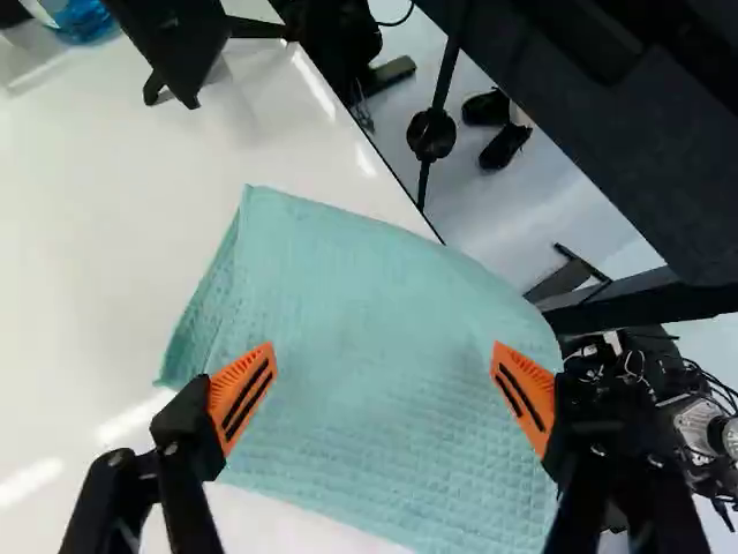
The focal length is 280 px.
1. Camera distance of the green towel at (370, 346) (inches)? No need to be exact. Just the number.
8
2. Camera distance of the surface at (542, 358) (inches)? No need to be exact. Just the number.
8
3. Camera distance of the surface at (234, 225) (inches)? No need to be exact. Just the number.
8
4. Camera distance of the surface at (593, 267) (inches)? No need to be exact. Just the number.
40
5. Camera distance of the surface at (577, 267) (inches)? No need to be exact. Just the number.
39
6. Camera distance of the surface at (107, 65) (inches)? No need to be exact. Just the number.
10
